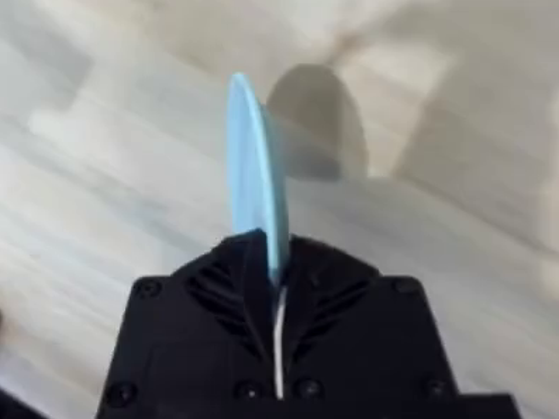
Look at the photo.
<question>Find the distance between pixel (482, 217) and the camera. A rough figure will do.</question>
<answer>0.29 m</answer>
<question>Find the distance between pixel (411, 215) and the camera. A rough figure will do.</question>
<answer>0.30 m</answer>
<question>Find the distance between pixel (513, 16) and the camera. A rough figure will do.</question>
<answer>0.26 m</answer>
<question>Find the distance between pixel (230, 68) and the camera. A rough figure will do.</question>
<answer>0.30 m</answer>
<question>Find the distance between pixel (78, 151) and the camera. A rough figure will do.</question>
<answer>0.34 m</answer>
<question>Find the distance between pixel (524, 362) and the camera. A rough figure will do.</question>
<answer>0.31 m</answer>
